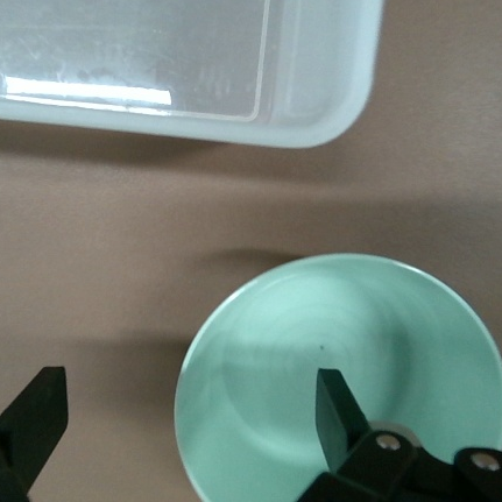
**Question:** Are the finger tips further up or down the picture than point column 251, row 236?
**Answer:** The finger tips are further down in the picture.

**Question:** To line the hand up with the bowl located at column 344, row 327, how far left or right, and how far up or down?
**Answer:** Move 65mm to the right and 16mm up to align with the bowl located at column 344, row 327.

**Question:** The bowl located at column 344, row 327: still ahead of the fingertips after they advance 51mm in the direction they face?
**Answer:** No.

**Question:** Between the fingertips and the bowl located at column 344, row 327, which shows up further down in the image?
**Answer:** The fingertips are further down in the image.

